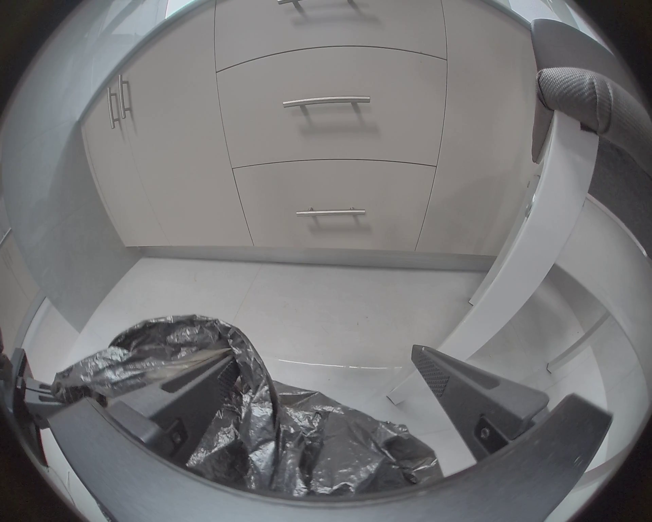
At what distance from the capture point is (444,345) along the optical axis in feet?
0.455

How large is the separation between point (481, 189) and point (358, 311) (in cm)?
43.4

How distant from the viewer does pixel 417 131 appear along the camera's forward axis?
26.9cm

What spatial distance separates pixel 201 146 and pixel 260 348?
1.623 ft

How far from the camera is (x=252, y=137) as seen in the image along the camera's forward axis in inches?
11.94

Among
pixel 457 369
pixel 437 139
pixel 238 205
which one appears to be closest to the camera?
pixel 457 369

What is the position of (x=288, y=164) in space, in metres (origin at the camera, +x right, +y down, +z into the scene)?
(-0.080, -0.205, 0.339)

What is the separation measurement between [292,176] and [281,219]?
4.41 inches

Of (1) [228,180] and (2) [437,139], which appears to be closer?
(2) [437,139]

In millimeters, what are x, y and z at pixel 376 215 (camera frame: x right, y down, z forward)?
(116, -110, 397)

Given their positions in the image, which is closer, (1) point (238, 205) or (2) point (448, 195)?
(2) point (448, 195)

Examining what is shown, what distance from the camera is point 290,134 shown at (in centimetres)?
29.9

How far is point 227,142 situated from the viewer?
308 mm

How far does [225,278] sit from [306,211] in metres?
0.381

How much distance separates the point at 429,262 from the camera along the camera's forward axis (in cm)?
52.4

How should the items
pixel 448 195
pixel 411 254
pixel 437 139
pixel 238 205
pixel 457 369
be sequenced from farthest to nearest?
pixel 411 254 → pixel 238 205 → pixel 448 195 → pixel 437 139 → pixel 457 369

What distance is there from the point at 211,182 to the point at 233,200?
0.077 meters

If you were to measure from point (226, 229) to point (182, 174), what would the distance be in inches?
7.83

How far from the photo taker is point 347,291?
49.9 centimetres

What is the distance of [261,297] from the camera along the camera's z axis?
1.599 ft

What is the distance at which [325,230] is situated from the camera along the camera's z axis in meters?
0.439

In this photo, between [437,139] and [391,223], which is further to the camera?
[391,223]

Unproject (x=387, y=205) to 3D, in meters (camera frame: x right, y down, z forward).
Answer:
(0.140, -0.128, 0.378)
